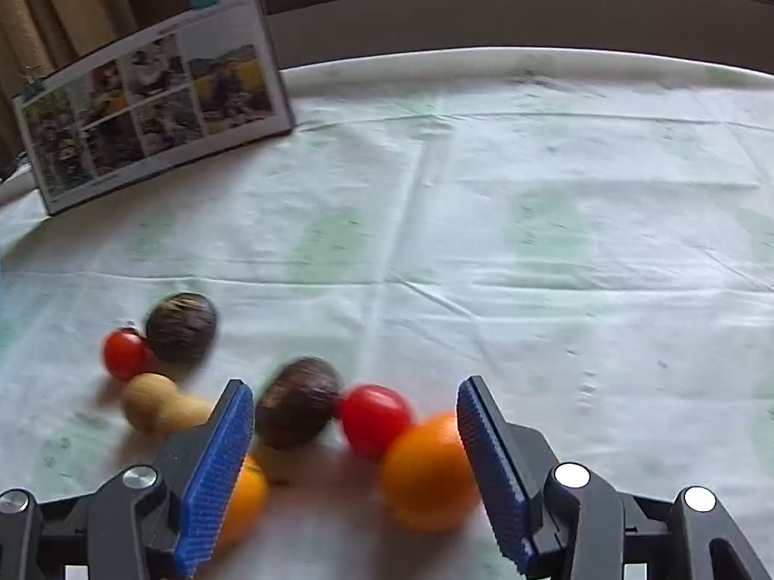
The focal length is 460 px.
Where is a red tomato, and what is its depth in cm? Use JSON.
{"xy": [374, 415], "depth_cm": 15.1}
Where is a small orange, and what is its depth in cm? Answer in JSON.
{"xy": [427, 479], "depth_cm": 12.3}
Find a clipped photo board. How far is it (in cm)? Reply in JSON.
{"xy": [188, 88], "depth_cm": 37.6}
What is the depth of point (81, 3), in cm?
63.3
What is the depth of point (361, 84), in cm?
43.2
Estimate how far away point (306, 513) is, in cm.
15.0
